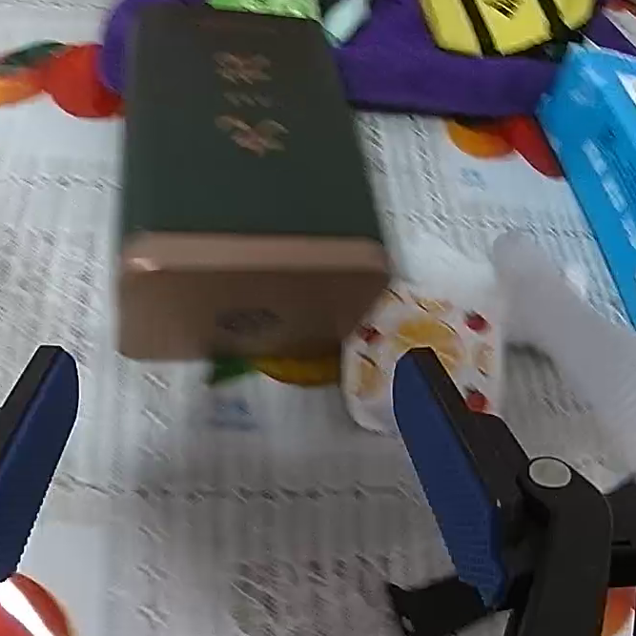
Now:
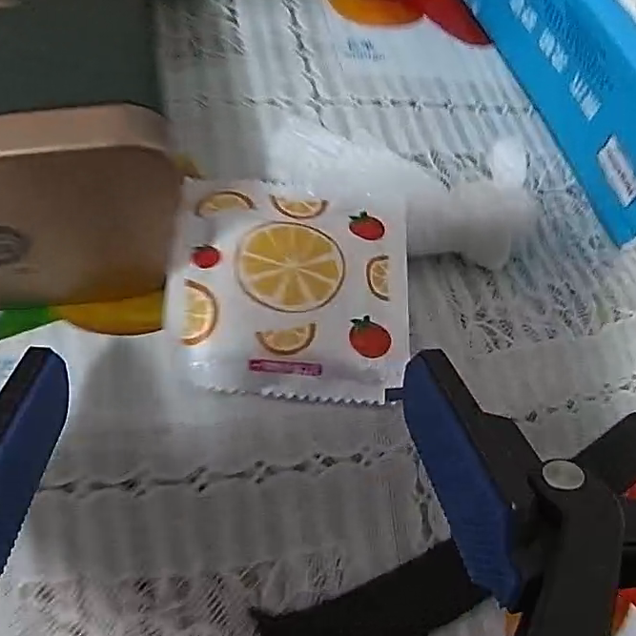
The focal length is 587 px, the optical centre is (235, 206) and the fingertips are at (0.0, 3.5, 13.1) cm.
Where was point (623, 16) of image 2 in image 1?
out of view
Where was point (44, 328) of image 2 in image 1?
[246, 376]
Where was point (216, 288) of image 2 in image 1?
[378, 359]
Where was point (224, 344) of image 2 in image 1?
[382, 399]
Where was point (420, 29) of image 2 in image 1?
[514, 161]
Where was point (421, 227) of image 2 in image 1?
[512, 326]
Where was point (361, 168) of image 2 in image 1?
[472, 277]
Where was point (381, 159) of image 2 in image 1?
[485, 271]
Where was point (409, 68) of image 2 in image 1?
[505, 196]
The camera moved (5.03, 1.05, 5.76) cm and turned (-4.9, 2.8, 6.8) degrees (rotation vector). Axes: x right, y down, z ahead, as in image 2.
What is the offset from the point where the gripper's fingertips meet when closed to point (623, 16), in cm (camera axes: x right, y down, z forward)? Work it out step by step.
Same point in image 1: out of view, so can't triangulate
Depth by eye ≈ 16.9 cm
Right of the camera ≈ 13.9 cm
Down from the camera ≈ -6.8 cm
From the fingertips = (right, down, depth) - fingertips = (13.9, -6.8, 16.9) - (0.0, 3.5, 13.1) = (13.9, -10.3, 3.8) cm
Is that point where the fingertips would close? no
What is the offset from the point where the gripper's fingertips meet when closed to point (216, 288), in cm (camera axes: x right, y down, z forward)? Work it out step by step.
Same point in image 1: (378, 359)
Lens distortion: small
With the camera's turn undone = (378, 359) rotated by (4.9, -2.8, -6.8) degrees = (359, 289)
Parallax in x = 359 - 216 = 143 px
Pixels from centre = 359 - 235 = 124 px
Depth = (focal length × move right - pixels from centre × move ahead) / parallax = (587 × 5.03 - 124 × 5.76) / 143 = (2952.61 - 714.24) / 143 = 2238.37 / 143 = 15.7 cm
Right of the camera = (x - centre x) × depth / focal length = (216 - 235) × 15.7 / 587 = -0.5 cm
Down from the camera = (y - centre y) × depth / focal length = (288 - 206) × 15.7 / 587 = 2.2 cm
From the fingertips = (right, down, depth) - fingertips = (-0.5, 2.2, 15.7) - (0.0, 3.5, 13.1) = (-0.5, -1.3, 2.6) cm
Is that point where the fingertips would close? no
